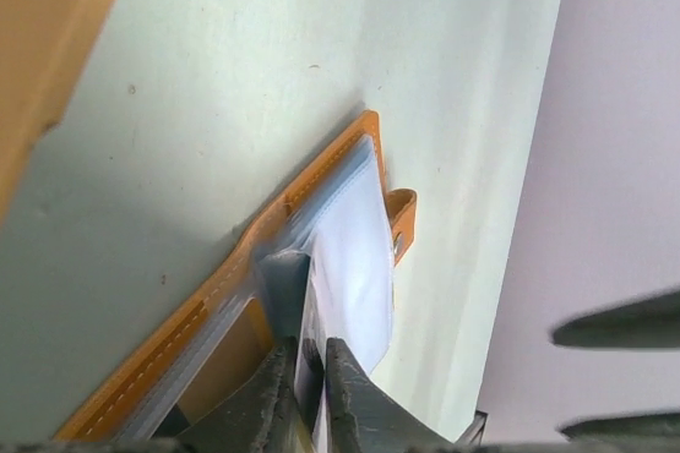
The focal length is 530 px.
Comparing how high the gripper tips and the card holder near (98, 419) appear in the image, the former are higher.
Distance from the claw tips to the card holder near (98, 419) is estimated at 6 centimeters.
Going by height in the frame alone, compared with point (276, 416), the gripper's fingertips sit higher.
